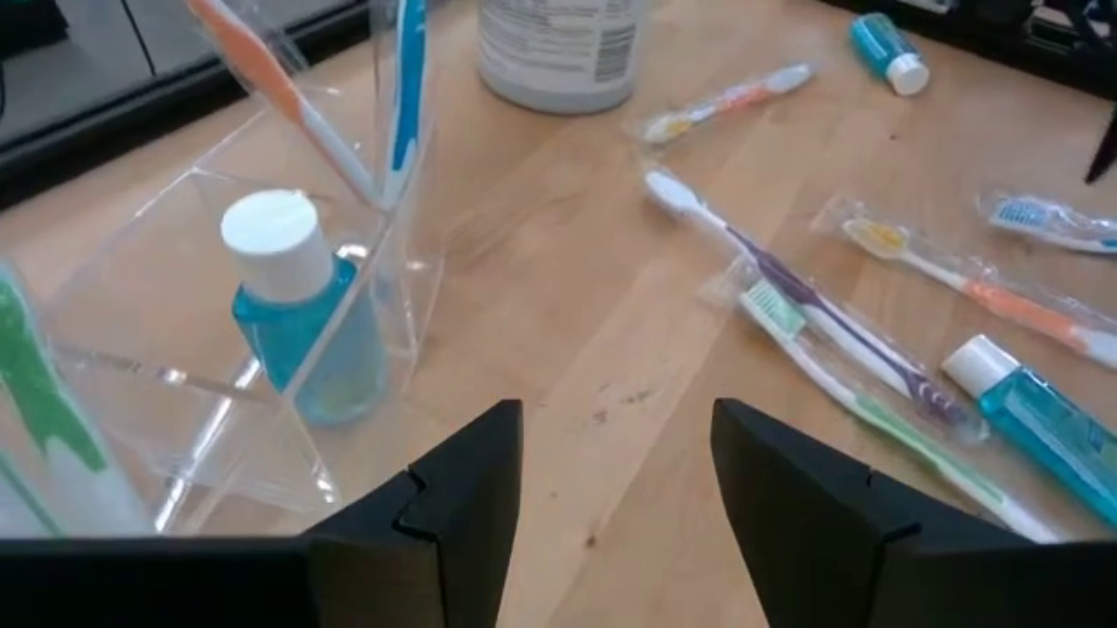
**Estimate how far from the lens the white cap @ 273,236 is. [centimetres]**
14.1 centimetres.

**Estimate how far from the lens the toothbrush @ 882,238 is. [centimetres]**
31.1 centimetres.

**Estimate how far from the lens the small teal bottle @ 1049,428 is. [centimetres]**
22.3 centimetres.

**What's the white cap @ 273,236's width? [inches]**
0.9 inches.

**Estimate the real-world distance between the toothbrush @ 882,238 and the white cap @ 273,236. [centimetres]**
30.2 centimetres.

